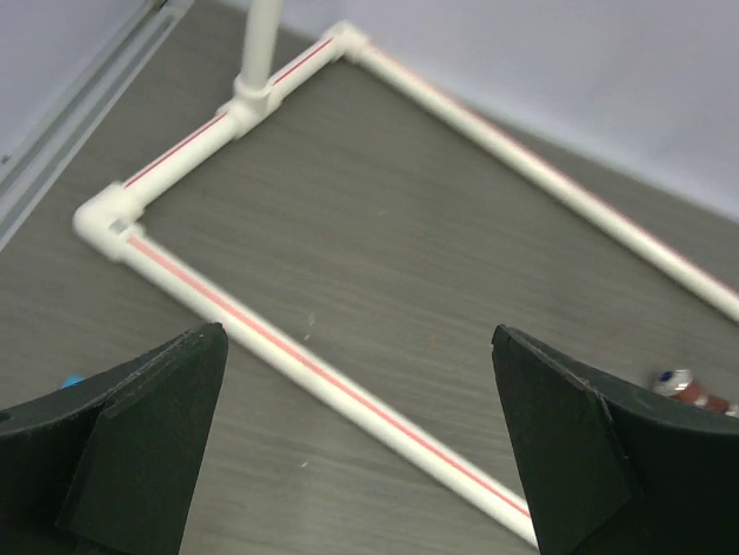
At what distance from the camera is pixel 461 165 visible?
1.812 ft

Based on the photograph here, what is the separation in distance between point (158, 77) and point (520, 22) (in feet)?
1.378

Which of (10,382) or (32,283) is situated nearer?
(10,382)

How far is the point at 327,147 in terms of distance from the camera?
1.636 ft

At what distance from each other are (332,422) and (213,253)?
0.575 ft

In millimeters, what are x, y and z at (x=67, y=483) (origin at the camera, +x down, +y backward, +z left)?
(32, -71, 47)

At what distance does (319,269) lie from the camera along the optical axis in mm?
426

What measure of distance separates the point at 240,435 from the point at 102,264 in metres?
0.175

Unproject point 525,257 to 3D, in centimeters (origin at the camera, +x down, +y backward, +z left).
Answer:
(-2.2, -51.5, -17.4)

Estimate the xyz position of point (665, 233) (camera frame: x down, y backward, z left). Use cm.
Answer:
(-5.9, -61.9, -40.0)

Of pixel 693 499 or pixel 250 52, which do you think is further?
pixel 250 52

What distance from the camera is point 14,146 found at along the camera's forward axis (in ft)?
1.336

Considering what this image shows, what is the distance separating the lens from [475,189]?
0.542 meters

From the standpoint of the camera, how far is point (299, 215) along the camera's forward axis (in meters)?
0.447

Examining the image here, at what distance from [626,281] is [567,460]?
52.5 cm

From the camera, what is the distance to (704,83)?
22.39 inches

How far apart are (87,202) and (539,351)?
398mm

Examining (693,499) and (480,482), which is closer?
(693,499)

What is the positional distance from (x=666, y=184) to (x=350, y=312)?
55.9cm

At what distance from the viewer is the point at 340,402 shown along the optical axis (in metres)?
0.358

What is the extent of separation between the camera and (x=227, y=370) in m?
0.359

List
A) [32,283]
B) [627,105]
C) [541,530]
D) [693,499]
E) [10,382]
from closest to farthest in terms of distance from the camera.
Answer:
[693,499] → [541,530] → [10,382] → [32,283] → [627,105]

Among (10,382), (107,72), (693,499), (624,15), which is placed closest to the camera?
(693,499)
